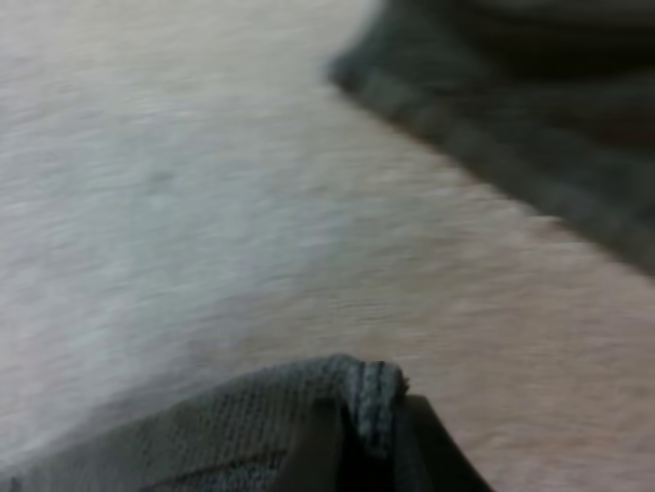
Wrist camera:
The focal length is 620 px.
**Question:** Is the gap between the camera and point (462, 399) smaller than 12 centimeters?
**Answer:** No

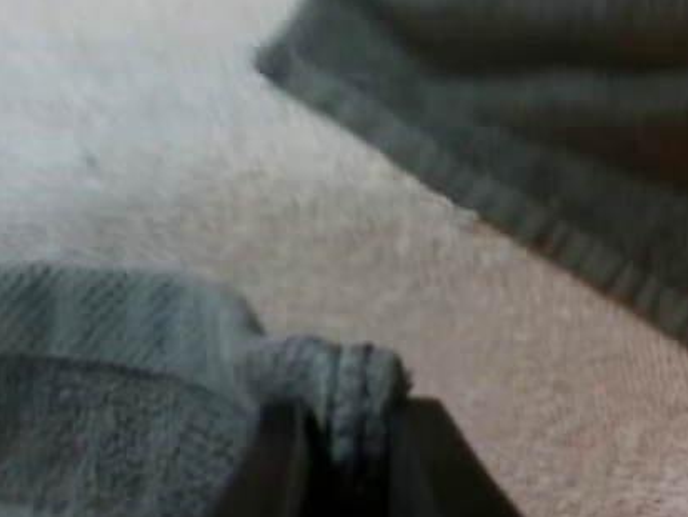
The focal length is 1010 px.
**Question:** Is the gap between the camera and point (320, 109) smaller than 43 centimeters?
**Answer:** Yes

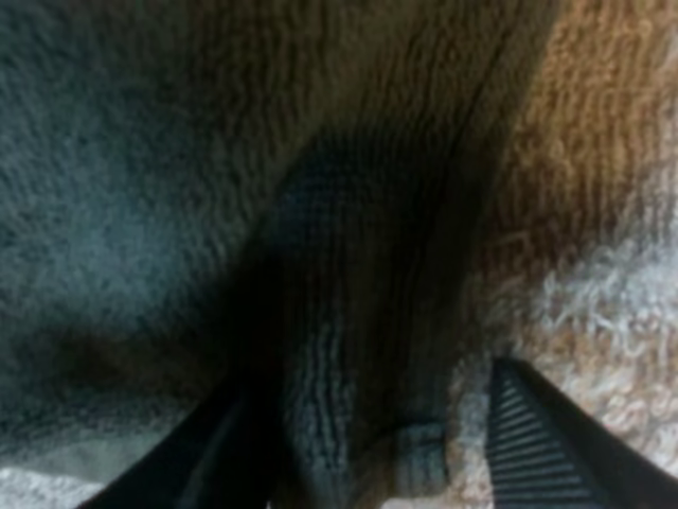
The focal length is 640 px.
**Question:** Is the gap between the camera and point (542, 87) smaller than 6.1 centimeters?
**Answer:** No

